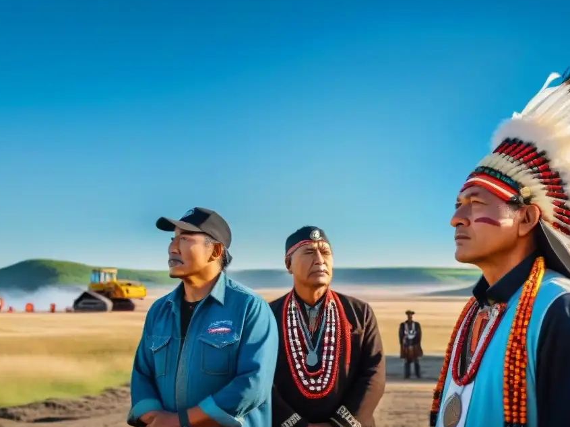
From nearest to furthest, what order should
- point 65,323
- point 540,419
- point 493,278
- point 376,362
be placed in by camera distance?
point 540,419
point 493,278
point 376,362
point 65,323

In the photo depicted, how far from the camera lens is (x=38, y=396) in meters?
11.4

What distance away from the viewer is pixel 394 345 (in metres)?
24.4

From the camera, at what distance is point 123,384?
13215 millimetres

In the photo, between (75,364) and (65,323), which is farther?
(65,323)

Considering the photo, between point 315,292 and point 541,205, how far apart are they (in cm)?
216

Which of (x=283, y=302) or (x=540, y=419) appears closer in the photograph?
(x=540, y=419)

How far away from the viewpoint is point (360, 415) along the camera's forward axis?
404 cm

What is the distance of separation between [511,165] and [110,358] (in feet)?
49.3

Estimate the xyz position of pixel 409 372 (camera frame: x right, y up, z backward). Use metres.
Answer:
(3.39, -4.33, -16.41)

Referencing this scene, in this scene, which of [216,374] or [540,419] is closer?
[540,419]

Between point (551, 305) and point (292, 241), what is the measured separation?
2.64 m

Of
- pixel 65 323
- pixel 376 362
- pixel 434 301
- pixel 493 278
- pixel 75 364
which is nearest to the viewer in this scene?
pixel 493 278

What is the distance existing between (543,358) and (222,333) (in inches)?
73.9

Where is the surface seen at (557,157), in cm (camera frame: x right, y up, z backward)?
(119, 24, -265)

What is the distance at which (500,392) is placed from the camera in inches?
89.3

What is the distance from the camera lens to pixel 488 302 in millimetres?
2615

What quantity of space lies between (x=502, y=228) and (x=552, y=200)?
0.87ft

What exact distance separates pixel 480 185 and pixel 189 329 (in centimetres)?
188

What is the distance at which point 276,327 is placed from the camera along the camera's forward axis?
3.76 metres

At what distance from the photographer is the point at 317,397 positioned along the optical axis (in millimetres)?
4120

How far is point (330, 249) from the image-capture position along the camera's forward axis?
15.2 ft

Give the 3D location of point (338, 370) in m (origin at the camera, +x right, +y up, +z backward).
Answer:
(0.37, -1.09, -4.21)
